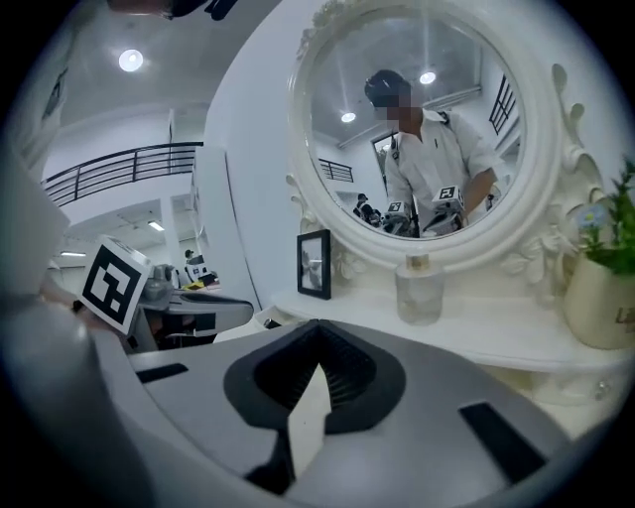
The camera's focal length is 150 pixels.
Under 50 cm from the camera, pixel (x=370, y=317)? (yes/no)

Yes.

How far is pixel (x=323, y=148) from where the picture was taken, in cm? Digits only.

35.4

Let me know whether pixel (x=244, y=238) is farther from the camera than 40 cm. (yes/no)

Yes.

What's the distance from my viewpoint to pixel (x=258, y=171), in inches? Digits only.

25.3

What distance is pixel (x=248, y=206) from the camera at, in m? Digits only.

0.858

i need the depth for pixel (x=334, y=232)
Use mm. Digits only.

332

